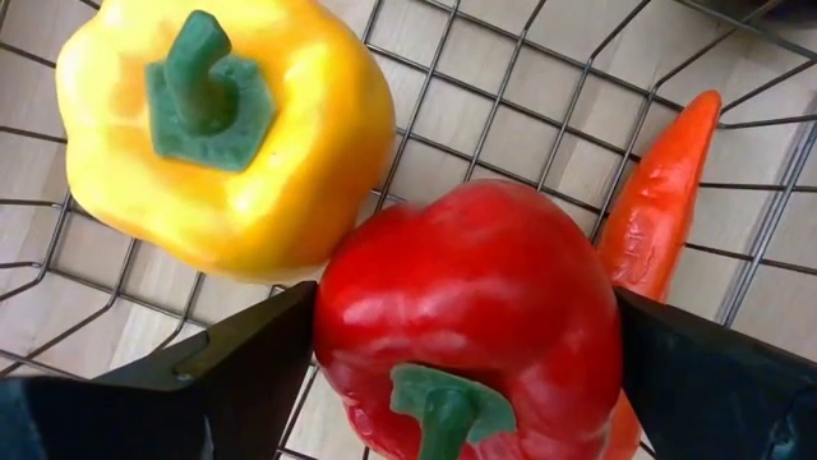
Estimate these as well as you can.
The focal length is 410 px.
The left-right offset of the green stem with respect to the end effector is 5.0 cm to the left.
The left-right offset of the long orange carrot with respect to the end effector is 7.8 cm to the right.
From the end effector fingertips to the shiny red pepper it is 3.2 cm.
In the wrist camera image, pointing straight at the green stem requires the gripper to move up.
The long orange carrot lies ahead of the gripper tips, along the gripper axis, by 4.6 cm.
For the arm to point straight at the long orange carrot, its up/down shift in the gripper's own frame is 1.5 cm up.
